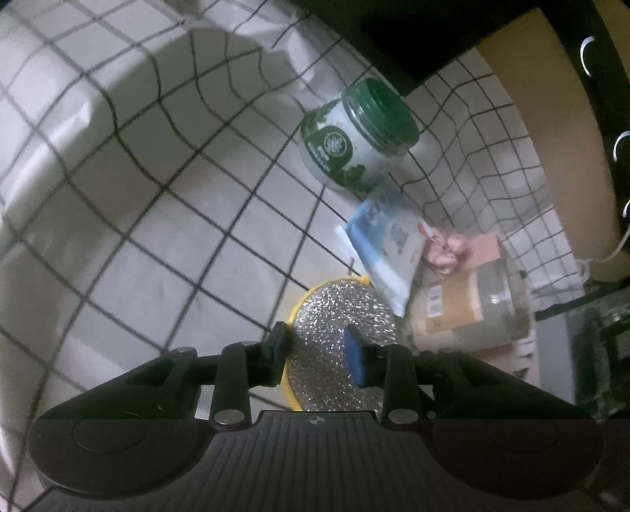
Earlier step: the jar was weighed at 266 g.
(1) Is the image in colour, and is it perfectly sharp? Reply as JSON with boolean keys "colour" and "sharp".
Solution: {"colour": true, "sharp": false}
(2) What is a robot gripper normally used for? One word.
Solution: Grasping
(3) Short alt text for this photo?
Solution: Gripper over items on checked cloth
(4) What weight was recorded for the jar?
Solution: 266 g
(5) Need the closer of the checked tablecloth near column 158, row 236 and the blue-and-white wipes packet near column 388, row 252 to the camera.
Solution: the checked tablecloth
